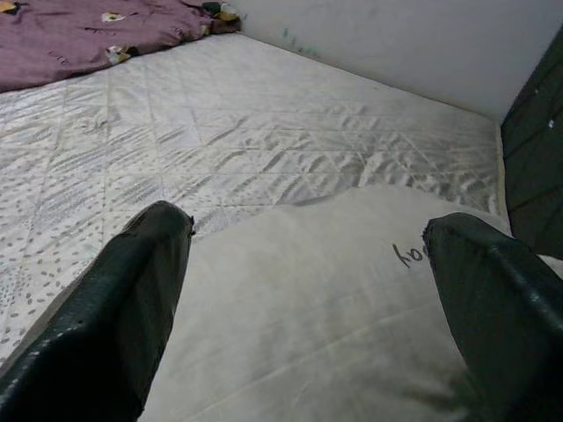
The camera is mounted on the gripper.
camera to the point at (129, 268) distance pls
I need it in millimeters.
Depth: 66 mm.
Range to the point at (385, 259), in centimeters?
It's about 36.3 cm away.
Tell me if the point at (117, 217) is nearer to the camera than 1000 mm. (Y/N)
Y.
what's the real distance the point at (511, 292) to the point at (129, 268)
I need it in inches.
I'd say 2.8 in.
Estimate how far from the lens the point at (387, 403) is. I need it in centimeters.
It's roughly 27.2 cm from the lens.
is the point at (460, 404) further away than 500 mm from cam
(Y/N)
N.
